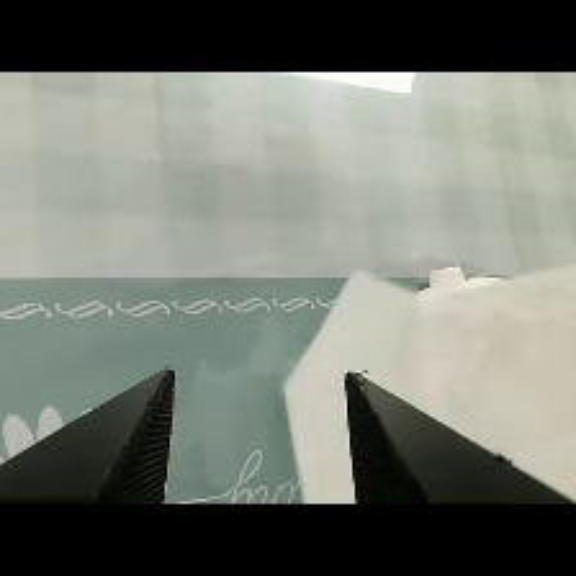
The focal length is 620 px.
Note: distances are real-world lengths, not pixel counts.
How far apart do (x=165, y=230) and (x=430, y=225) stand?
0.734ft

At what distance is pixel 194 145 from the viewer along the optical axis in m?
0.414

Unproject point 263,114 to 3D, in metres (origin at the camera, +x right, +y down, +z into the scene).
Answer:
(-0.004, -0.133, 0.446)

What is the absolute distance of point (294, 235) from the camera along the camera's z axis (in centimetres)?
43.4

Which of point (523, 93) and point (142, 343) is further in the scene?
point (523, 93)

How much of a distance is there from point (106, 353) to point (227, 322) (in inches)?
3.13

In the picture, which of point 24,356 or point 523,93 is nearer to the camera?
point 24,356

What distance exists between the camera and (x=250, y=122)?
17.29 inches

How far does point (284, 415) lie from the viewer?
1.301 ft

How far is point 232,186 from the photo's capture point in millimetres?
420

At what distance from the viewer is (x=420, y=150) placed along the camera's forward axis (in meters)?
0.512

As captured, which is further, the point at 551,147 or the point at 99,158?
the point at 551,147

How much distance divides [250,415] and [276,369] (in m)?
0.036

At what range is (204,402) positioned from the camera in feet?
1.226

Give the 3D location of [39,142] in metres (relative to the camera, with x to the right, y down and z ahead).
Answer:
(-0.135, -0.092, 0.365)

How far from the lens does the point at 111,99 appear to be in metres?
0.394

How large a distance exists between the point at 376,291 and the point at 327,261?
0.149 feet

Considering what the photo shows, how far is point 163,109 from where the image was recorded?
0.409 meters

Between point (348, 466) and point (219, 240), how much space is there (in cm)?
17.2

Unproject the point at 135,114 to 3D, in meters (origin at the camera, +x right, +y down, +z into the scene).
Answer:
(-0.086, -0.119, 0.399)

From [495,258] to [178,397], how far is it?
305 millimetres
